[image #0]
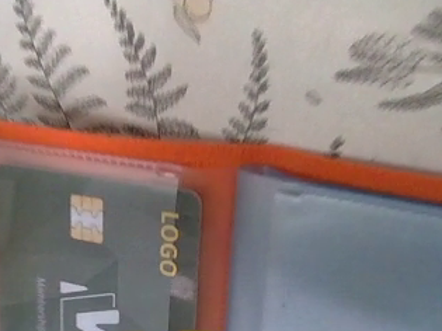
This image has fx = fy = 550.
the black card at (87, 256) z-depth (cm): 12
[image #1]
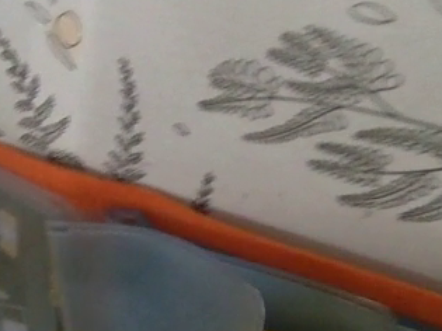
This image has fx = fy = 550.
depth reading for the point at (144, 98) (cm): 11
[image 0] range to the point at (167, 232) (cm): 12
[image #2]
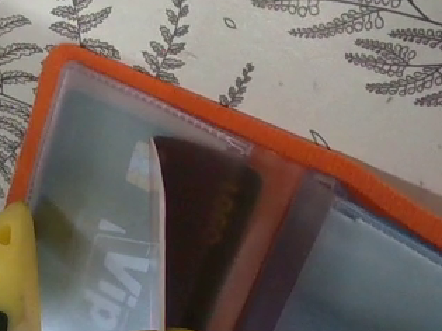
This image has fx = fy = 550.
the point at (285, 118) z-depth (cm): 12
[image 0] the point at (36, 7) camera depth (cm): 14
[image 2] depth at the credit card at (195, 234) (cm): 13
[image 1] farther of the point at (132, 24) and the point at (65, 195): point at (65, 195)
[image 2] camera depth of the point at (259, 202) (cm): 12
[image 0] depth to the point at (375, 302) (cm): 11
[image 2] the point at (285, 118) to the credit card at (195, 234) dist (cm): 3
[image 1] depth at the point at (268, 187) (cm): 10
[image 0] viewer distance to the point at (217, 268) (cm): 12
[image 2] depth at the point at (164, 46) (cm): 13
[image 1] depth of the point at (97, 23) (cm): 11
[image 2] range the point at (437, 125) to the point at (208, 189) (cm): 5
